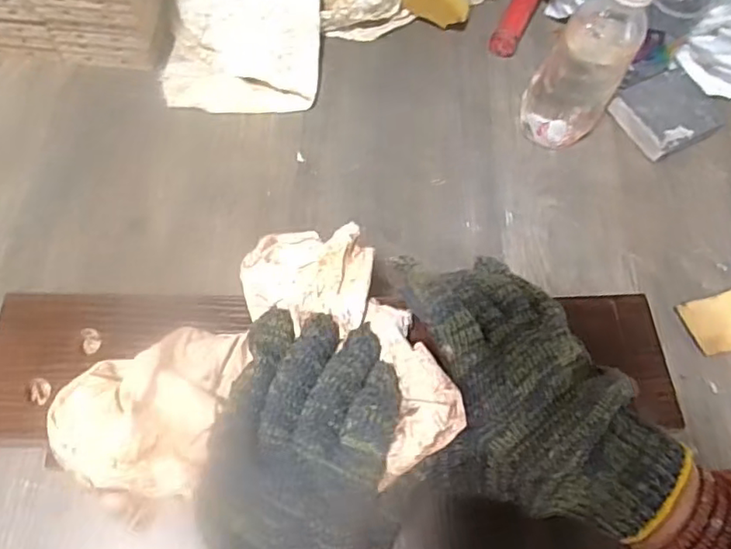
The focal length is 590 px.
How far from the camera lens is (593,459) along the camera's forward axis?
279 millimetres

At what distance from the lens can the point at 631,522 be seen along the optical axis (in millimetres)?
278

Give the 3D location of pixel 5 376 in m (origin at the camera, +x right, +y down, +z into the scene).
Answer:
(-0.195, 0.055, 0.313)

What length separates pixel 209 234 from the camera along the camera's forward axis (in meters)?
0.471

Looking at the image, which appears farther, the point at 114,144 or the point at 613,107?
the point at 613,107

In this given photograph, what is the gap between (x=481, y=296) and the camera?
0.322 m

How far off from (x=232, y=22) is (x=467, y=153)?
0.805 feet

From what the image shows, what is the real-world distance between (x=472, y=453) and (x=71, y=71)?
18.48 inches

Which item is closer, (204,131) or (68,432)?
(68,432)

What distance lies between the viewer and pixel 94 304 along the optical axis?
33.6 cm

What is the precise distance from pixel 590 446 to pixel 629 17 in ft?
1.009

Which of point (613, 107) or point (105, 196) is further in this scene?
point (613, 107)

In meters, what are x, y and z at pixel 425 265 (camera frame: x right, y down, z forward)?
(0.048, -0.008, 0.474)

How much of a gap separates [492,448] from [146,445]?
16.8 centimetres

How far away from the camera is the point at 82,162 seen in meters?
0.484

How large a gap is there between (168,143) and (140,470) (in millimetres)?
306

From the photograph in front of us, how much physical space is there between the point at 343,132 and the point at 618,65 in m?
0.225

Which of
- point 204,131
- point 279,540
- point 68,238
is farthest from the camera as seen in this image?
point 204,131

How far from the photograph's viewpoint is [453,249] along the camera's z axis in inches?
18.92

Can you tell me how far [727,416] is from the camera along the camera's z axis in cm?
45.2

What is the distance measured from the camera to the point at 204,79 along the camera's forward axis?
0.519 metres

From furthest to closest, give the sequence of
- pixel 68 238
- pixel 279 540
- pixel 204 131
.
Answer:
1. pixel 204 131
2. pixel 68 238
3. pixel 279 540

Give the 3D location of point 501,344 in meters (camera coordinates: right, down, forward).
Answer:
(0.067, 0.034, 0.296)
